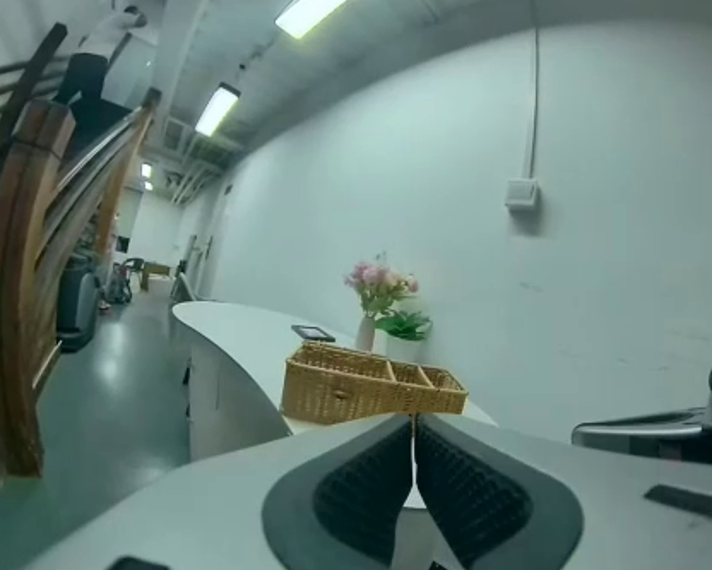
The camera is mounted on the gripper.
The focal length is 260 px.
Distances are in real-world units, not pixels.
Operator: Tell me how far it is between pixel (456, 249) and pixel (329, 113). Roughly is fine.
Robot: 1656 mm.
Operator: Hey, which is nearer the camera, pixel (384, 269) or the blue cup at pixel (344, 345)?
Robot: I can't tell, because I don't see any blue cup.
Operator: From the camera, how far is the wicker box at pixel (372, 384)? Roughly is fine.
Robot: 400 mm.
